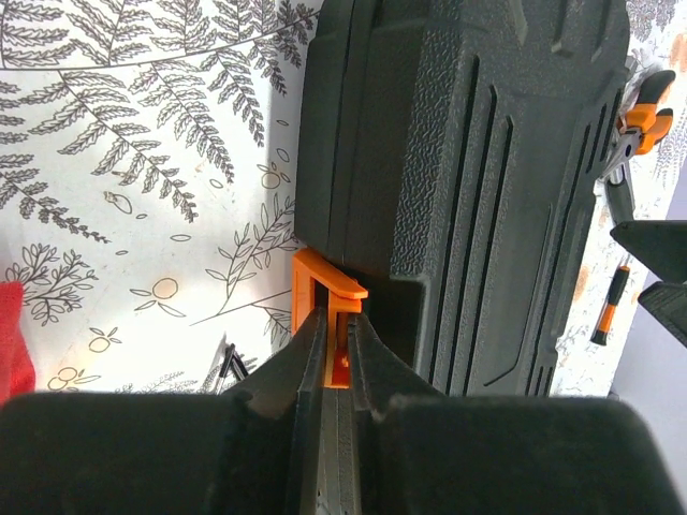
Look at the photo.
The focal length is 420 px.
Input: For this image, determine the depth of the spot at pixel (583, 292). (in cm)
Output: I'd estimate 42.4 cm.
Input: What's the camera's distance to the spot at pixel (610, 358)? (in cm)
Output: About 57.1 cm from the camera.
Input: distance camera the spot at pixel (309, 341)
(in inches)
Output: That's 4.2 in.
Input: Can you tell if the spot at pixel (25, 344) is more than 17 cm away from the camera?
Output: No
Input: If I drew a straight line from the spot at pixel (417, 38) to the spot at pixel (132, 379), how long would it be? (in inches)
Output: Somewhere around 5.7 in.
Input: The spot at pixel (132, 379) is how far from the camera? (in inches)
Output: Roughly 5.9 in from the viewpoint.
